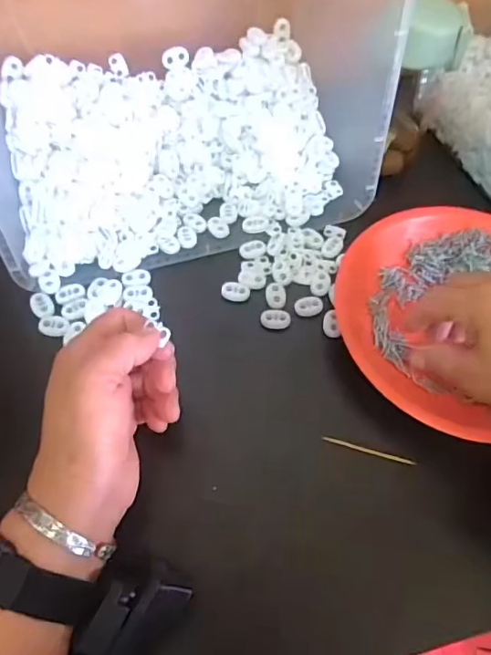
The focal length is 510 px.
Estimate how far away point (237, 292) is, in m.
0.40
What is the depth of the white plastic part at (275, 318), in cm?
39.2
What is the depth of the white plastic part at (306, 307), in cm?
39.6
